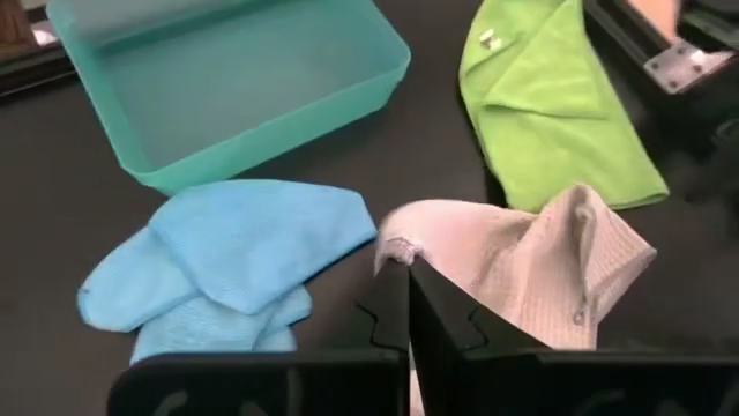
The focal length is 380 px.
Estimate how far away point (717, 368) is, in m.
0.04
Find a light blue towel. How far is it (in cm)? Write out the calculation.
Pixel: (219, 260)
Edges: (85, 281), (341, 258)
Apparent size = √((341 - 85)² + (281 - 258)²) = 257 px
True size ≈ 19.5 cm
Distance = focal length × true size / apparent size = 380 × 19.5 / 257 = 28.8 cm
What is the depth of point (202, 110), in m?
0.36
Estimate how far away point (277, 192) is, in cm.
32.0
